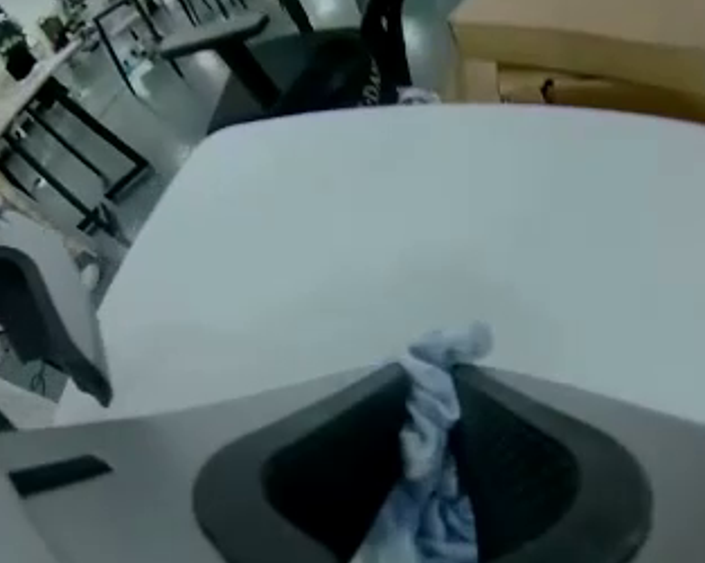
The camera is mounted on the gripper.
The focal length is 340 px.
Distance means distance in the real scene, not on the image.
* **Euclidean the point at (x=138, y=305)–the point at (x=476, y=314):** 11 inches
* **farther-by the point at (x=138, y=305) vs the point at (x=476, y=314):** 4 inches
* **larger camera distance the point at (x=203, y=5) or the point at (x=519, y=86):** the point at (x=203, y=5)
